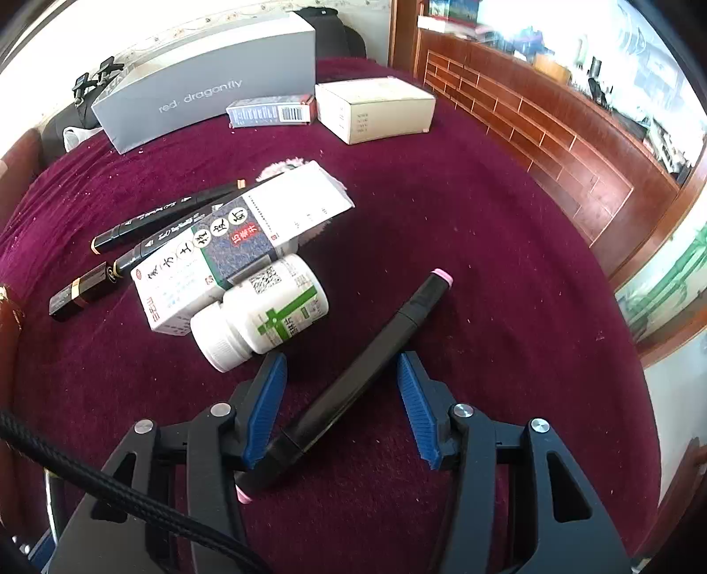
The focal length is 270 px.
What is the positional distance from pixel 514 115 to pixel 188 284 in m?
0.890

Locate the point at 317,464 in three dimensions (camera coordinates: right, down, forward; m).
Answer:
(-0.010, 0.074, 0.099)

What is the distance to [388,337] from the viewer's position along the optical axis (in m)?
0.115

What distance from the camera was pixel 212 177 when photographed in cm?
19.9

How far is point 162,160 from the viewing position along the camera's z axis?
222mm

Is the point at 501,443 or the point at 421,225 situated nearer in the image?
the point at 501,443

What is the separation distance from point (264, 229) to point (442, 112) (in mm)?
296

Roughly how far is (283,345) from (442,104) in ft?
1.176

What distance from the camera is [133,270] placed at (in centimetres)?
9.9

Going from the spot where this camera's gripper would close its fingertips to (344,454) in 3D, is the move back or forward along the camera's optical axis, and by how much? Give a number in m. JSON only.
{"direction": "back", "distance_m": 0.028}

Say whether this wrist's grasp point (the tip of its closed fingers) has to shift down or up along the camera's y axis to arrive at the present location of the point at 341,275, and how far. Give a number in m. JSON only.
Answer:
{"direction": "up", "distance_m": 0.044}

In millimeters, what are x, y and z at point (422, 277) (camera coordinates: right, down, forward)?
(46, -7, 147)

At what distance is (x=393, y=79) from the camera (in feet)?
0.762

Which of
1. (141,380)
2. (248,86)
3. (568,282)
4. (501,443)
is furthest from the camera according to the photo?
(248,86)

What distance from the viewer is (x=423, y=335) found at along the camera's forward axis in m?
0.130

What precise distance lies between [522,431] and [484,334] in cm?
7.1

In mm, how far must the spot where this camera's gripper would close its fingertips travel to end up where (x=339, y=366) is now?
7

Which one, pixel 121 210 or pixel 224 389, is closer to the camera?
pixel 224 389

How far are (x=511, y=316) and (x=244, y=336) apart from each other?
14.0 centimetres

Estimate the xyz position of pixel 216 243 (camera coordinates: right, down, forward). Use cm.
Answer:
(-5.2, -2.0, 10.7)

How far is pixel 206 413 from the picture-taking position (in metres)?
0.070

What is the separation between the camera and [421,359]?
12.3 centimetres

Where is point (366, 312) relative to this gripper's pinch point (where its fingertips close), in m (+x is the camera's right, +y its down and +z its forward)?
(0.012, -0.025, 0.007)

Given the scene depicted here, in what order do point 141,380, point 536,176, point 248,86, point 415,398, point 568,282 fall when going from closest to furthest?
point 415,398 < point 141,380 < point 568,282 < point 248,86 < point 536,176

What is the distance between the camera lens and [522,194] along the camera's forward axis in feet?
0.623

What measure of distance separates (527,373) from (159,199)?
0.294 m

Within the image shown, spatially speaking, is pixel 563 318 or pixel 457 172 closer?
pixel 563 318
